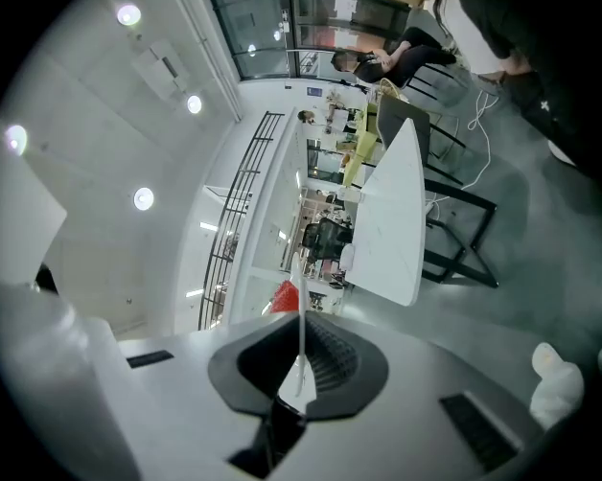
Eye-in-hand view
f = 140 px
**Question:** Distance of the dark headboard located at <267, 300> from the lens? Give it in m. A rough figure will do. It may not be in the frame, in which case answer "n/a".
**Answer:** n/a

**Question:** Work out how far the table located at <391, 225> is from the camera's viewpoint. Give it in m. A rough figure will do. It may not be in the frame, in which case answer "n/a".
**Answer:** 0.5 meters

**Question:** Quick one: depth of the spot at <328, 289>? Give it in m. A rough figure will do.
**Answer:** 3.3 meters

